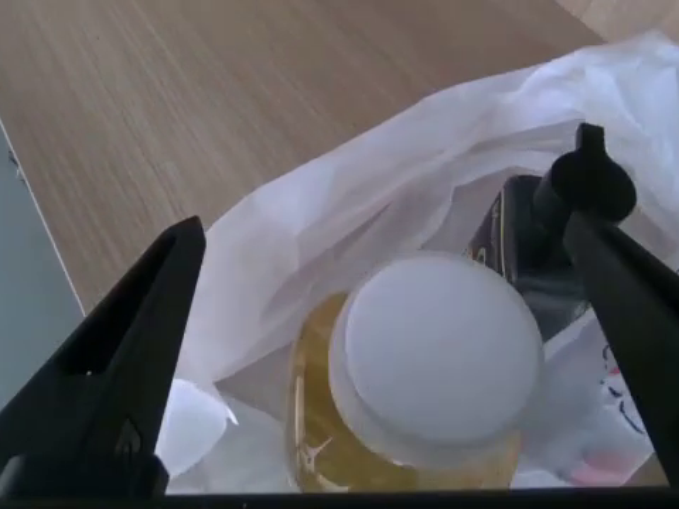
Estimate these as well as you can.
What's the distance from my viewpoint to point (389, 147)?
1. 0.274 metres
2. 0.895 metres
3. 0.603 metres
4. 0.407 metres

1.

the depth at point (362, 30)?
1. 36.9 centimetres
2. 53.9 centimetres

1.

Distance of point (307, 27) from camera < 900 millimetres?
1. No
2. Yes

2.

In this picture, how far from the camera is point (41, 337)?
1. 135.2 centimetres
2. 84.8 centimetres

2.

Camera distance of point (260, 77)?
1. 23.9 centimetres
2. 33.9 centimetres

2.

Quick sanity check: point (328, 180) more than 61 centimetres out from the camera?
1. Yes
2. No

2.

